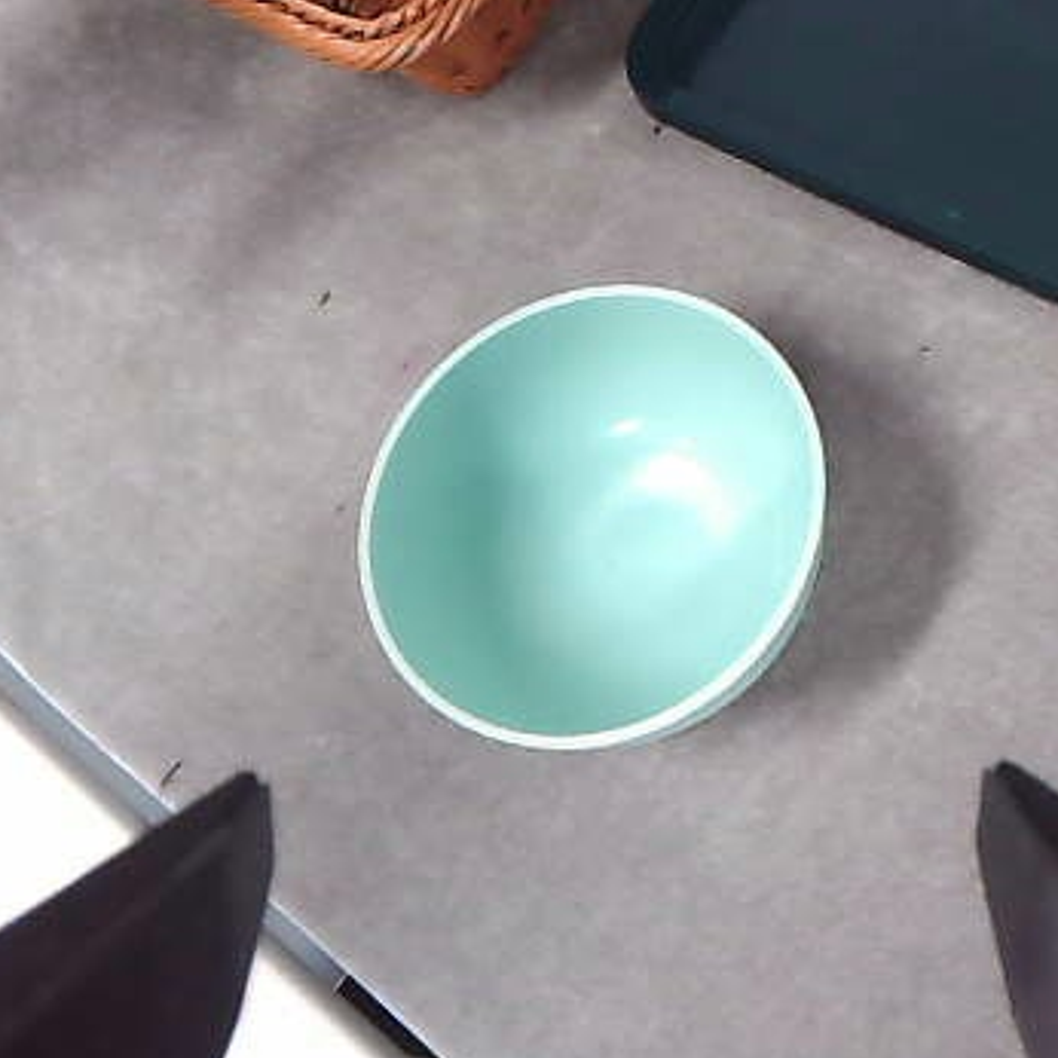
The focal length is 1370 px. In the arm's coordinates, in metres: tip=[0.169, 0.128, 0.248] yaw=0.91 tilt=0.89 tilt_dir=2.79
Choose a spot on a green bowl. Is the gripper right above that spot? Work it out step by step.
Green bowl: at (594, 493)
Going straight down, the gripper lands at: (966, 1032)
Gap right in the image ≈ -0.088 m
Gap up in the image ≈ 0.144 m
Image right, in the arm's axes = (cos(yaw), sin(yaw)) = (cos(0.91), sin(0.91)) = (0.614, 0.790)
Image up, in the arm's axes = (-sin(yaw), cos(yaw)) = (-0.790, 0.614)
Move = gap right × image right + gap up × image up = -0.088 × (0.614, 0.790) + 0.144 × (-0.790, 0.614) = (-0.168, 0.019) m
New position = tip + move = (0.169, 0.128) + (-0.168, 0.019) = (0.001, 0.147) m
Length of the move = √((-0.168)² + 0.019²) = 0.169 m
Lined up (within 0.02 m)? 0.169 ≥ 0.02, so no
